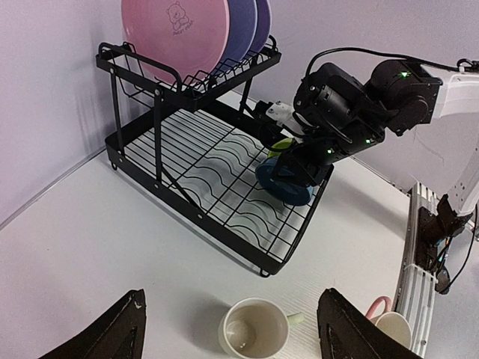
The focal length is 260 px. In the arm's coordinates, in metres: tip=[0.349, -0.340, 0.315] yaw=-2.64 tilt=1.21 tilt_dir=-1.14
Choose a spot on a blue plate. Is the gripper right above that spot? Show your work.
Blue plate: at (243, 10)
Going straight down, the gripper lands at: (192, 352)
Gap right in the picture ≈ 0.004 m
Gap up in the picture ≈ 0.326 m
Picture right, in the arm's axes = (cos(yaw), sin(yaw)) = (cos(-2.64), sin(-2.64)) = (-0.877, -0.481)
Picture up, in the arm's axes = (-sin(yaw), cos(yaw)) = (0.481, -0.877)
Move = gap right × picture right + gap up × picture up = 0.004 × (-0.877, -0.481) + 0.326 × (0.481, -0.877) = (0.153, -0.288) m
Goal = tip + move = (0.349, -0.340) + (0.153, -0.288) = (0.502, -0.628) m
Length of the move = √(0.153² + (-0.288)²) = 0.326 m
Lined up (within 0.02 m)? 0.326 ≥ 0.02, so no
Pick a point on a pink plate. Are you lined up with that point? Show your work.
Pink plate: at (182, 34)
Going straight down, the gripper lands at: (192, 352)
Gap right in the picture ≈ -0.072 m
Gap up in the picture ≈ 0.327 m
Picture right, in the arm's axes = (cos(yaw), sin(yaw)) = (cos(-2.64), sin(-2.64)) = (-0.877, -0.481)
Picture up, in the arm's axes = (-sin(yaw), cos(yaw)) = (0.481, -0.877)
Move = gap right × picture right + gap up × picture up = -0.072 × (-0.877, -0.481) + 0.327 × (0.481, -0.877) = (0.220, -0.252) m
Goal = tip + move = (0.349, -0.340) + (0.220, -0.252) = (0.569, -0.592) m
Length of the move = √(0.220² + (-0.252)²) = 0.335 m
Lined up (within 0.02 m)? 0.335 ≥ 0.02, so no
